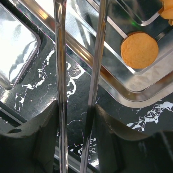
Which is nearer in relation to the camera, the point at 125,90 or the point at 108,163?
the point at 108,163

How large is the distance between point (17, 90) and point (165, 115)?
0.251m

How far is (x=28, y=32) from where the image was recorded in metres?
0.194

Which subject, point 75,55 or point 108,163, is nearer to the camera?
point 108,163

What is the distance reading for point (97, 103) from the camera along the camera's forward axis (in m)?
0.232

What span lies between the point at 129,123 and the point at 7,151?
221mm

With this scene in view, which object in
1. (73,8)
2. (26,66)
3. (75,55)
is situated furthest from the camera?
(26,66)

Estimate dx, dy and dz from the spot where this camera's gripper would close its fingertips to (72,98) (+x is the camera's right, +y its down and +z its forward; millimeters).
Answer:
(-13, -1, 87)

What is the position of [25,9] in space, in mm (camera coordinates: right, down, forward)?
(-78, -97, 174)

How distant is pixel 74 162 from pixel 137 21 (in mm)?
303

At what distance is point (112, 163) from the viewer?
0.066 m

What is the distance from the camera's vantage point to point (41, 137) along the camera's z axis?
0.071 metres

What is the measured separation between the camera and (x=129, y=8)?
0.162 m

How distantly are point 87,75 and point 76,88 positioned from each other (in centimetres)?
2.8

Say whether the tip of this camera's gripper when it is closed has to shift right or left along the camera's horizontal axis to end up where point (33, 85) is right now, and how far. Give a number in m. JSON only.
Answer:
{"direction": "left", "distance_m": 0.082}

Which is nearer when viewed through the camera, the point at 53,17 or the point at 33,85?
the point at 53,17

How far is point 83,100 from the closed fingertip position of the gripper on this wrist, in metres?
0.085

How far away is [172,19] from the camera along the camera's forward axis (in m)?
0.156

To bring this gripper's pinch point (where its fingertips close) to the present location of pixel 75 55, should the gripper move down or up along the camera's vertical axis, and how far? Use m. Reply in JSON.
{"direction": "up", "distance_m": 0.063}

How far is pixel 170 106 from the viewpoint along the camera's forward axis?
8.24 inches

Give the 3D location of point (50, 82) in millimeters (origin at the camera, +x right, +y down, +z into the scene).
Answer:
(-59, -6, 230)

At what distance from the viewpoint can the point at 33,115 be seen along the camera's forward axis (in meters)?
0.274

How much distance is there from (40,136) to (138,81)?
16.4 cm

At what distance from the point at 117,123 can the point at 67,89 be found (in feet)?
0.487

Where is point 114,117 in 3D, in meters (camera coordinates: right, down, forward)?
(0.047, 0.051, 0.238)

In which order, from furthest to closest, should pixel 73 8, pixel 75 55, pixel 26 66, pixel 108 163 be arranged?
1. pixel 26 66
2. pixel 75 55
3. pixel 73 8
4. pixel 108 163

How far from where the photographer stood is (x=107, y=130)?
79mm
